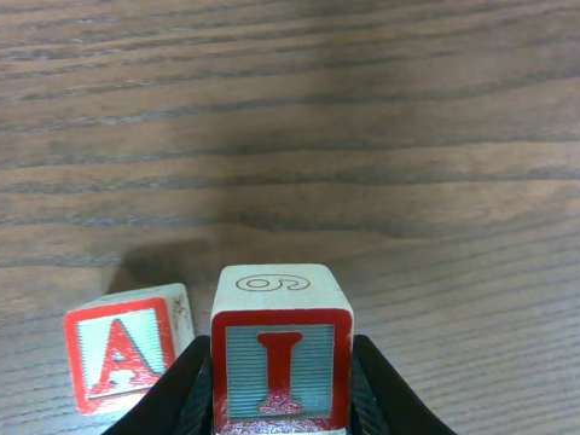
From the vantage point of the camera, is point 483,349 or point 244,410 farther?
point 483,349

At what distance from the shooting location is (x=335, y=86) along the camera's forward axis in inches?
5.84

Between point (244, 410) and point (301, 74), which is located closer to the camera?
point (244, 410)

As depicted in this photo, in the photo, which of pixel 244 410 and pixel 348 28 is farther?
pixel 348 28

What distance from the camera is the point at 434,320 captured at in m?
0.148

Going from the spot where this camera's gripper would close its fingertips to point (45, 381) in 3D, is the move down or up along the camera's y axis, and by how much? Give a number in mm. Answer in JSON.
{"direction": "down", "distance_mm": 24}

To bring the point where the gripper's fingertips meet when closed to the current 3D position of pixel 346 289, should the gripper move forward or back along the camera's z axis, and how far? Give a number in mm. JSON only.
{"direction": "forward", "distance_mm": 51}

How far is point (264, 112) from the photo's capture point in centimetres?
14.6

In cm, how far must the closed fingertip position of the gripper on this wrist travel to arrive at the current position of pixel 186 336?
4.4

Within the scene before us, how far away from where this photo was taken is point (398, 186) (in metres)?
0.149

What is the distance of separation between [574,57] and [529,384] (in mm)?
129

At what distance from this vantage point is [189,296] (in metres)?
0.141

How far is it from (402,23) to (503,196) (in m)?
0.077

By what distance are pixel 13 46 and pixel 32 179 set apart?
0.049m

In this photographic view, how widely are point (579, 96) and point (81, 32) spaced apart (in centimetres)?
19.3

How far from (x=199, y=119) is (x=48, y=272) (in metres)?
0.077

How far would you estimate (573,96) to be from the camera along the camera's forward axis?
0.157 meters

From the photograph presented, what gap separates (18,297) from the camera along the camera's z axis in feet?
0.443

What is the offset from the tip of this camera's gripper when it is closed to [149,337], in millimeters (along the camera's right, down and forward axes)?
(-36, 0, 15)

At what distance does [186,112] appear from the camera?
0.143m

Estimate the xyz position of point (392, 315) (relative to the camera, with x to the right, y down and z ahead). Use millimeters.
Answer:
(38, 37, 147)

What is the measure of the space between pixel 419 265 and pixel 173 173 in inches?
3.84

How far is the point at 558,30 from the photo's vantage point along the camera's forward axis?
0.157m

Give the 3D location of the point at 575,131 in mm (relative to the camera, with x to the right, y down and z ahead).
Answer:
(112, -34, 156)

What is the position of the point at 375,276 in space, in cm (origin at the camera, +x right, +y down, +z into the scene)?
(3.2, 2.2, 14.7)
